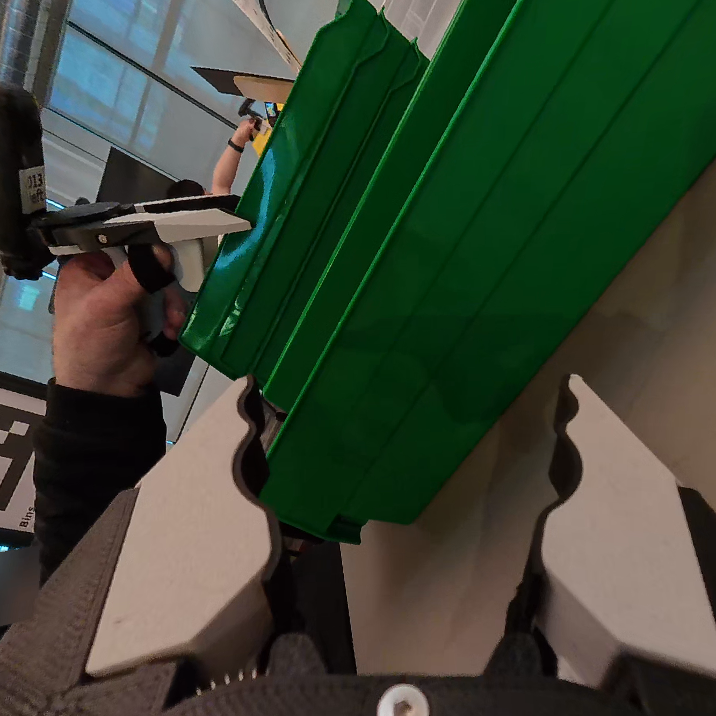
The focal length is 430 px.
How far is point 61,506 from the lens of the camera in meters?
0.38

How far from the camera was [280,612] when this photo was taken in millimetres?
72

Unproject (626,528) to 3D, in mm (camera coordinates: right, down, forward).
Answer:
(48, 31, 69)

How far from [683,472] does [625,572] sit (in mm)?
91

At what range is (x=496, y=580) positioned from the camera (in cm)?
17.6

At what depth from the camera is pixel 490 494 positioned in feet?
0.67

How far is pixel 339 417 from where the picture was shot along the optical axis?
0.661 ft

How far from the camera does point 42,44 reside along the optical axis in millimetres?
3942

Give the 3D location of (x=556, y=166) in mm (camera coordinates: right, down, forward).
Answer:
(75, -69, 162)

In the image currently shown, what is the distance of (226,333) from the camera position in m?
0.38

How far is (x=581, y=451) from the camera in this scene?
8.8cm

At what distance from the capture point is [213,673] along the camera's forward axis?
0.198ft

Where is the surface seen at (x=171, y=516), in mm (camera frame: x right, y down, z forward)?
(-33, 30, 80)
